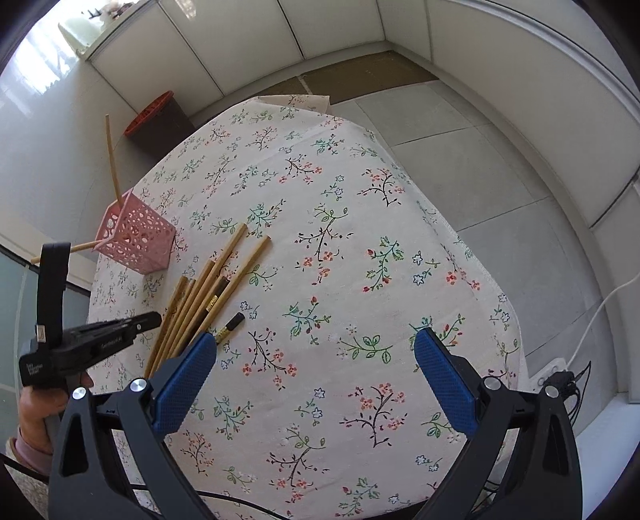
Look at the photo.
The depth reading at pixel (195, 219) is 0.319 metres.
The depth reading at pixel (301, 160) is 0.295 metres.
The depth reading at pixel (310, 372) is 0.197 metres.
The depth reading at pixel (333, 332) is 0.204 metres.
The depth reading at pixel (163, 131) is 0.716 metres.
